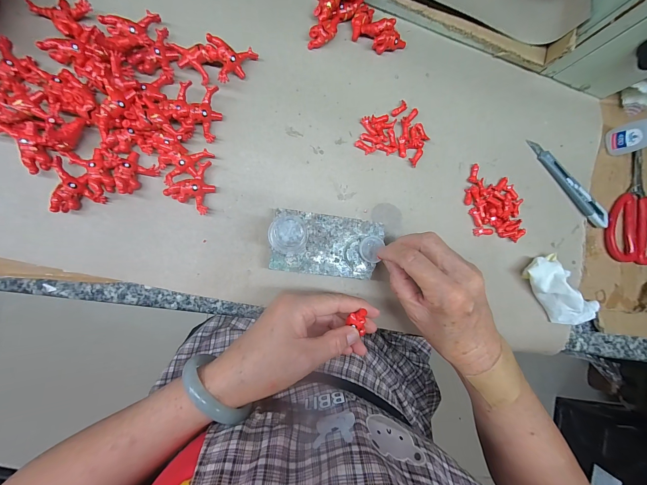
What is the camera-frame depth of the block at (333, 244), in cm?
28.2
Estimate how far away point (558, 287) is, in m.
0.29
